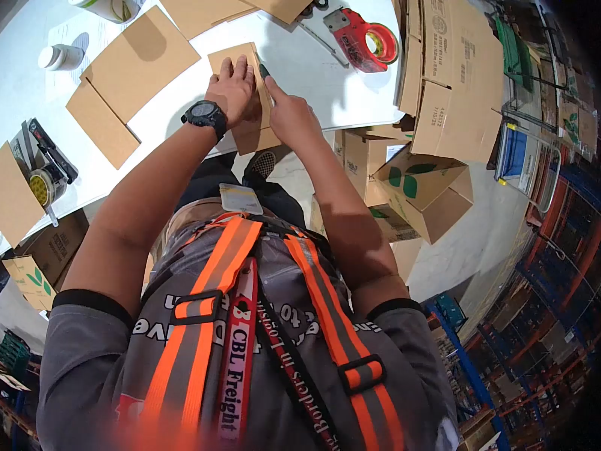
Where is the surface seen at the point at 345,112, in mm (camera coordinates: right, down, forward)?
(105, -245, 456)

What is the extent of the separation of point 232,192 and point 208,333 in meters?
0.30

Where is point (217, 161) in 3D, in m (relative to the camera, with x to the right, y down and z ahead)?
(-0.272, -0.215, 0.708)

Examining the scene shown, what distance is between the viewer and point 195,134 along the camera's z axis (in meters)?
0.26

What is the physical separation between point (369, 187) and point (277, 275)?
83.4 centimetres

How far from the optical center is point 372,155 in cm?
89.2

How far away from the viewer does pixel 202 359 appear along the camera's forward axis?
127 mm

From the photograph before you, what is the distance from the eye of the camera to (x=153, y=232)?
0.23m

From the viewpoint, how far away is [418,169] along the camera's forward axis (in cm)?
83.1

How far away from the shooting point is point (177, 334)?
0.14 meters

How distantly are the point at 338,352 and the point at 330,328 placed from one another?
0.086 feet

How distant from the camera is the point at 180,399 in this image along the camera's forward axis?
100 millimetres

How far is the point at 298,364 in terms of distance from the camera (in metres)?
0.16

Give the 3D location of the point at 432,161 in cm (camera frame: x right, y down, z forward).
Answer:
(53.5, -25.4, 79.2)

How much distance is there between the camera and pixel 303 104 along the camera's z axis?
1.017ft
